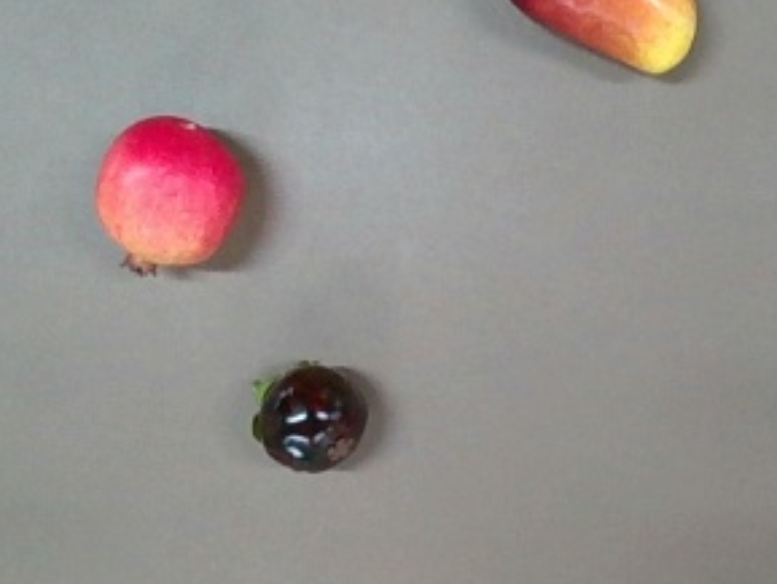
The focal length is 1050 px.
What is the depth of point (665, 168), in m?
0.586
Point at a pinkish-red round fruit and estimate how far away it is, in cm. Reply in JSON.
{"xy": [170, 184], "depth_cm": 54.1}
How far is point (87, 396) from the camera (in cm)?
63.0
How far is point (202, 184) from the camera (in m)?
0.548
